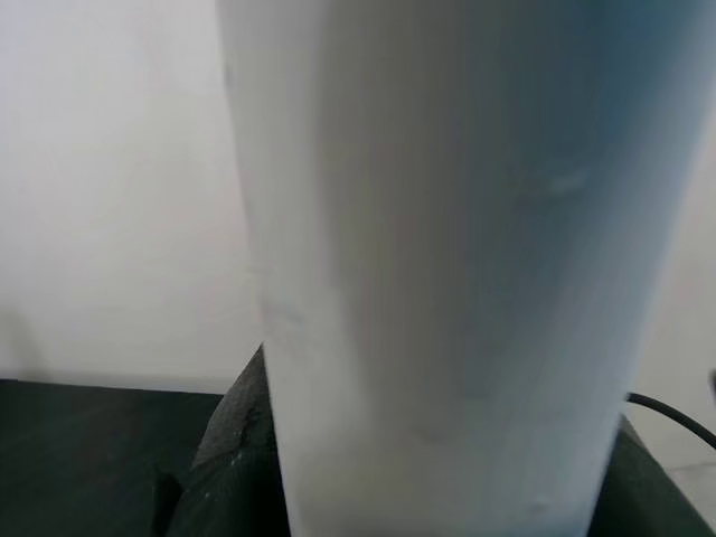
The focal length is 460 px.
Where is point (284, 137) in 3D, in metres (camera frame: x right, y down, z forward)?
(-0.010, -0.017, 0.058)

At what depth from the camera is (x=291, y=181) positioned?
6.0cm

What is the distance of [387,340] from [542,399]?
23mm

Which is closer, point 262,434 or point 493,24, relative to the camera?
point 493,24

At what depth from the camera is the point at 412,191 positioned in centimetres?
5.4

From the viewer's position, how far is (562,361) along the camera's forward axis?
6.3 cm

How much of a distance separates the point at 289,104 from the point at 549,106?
1.20 inches

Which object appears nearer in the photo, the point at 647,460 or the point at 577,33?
the point at 577,33

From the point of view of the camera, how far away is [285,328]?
0.068 metres

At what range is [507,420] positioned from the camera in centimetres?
6.1

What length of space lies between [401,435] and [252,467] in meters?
0.022

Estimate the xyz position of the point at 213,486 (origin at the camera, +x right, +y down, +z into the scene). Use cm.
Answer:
(-2.0, 3.0, 6.3)

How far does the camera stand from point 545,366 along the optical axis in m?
0.062

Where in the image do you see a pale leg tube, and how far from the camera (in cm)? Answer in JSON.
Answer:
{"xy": [446, 269], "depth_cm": 5.6}

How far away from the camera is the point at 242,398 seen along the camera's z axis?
0.076 metres

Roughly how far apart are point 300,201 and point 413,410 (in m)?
0.031

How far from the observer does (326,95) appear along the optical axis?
5.3cm

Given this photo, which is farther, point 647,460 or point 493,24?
point 647,460
